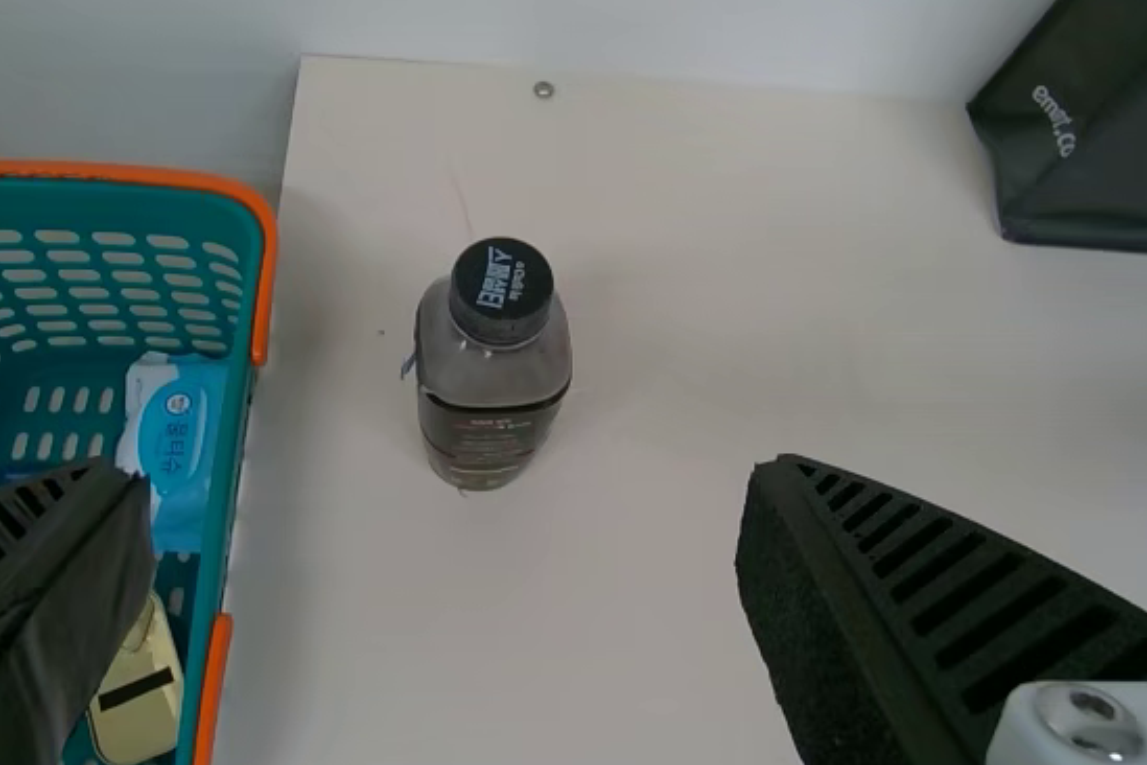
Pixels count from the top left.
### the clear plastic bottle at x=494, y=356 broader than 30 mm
Yes.

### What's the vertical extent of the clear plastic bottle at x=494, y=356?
168 mm.

